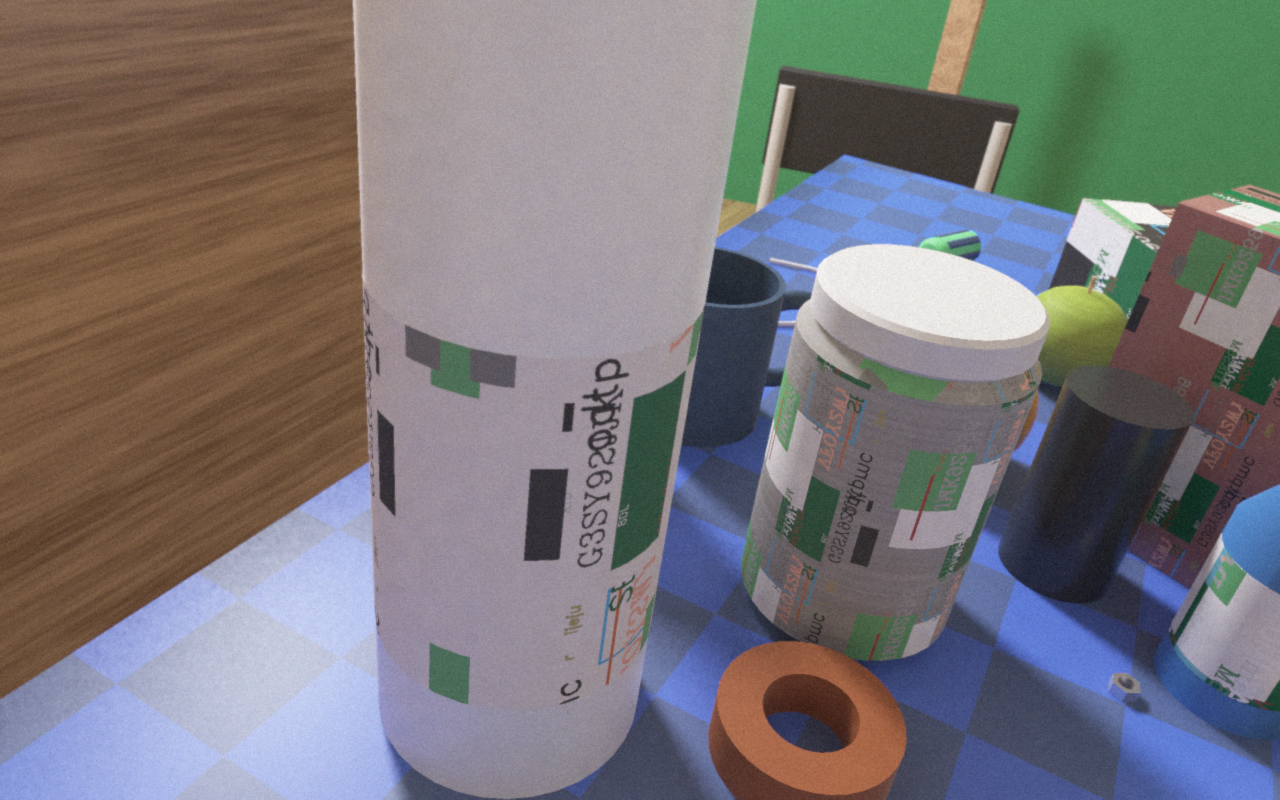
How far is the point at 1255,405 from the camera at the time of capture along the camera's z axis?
0.38 metres

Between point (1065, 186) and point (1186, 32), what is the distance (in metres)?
0.58

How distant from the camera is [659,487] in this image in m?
0.26

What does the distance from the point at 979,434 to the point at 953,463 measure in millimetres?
12

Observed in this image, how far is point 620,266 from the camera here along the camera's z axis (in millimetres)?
205

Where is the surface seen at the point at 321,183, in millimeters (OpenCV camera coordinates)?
(-241, -164, 722)

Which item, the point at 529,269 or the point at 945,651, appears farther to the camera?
the point at 945,651

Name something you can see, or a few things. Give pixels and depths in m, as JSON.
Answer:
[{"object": "cylinder", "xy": [1092, 482], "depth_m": 0.374}, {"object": "nut", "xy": [1124, 687], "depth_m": 0.356}]

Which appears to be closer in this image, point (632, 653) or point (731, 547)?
point (632, 653)

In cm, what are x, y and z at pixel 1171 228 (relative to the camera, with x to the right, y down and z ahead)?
(21.7, -7.0, 38.9)

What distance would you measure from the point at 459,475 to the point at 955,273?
7.66 inches

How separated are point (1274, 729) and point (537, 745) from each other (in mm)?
270

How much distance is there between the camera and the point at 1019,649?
0.37m

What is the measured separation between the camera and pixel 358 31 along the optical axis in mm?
199

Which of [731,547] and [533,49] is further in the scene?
[731,547]

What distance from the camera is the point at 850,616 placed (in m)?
0.34

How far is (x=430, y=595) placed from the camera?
10.03 inches

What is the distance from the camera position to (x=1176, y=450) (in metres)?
0.37
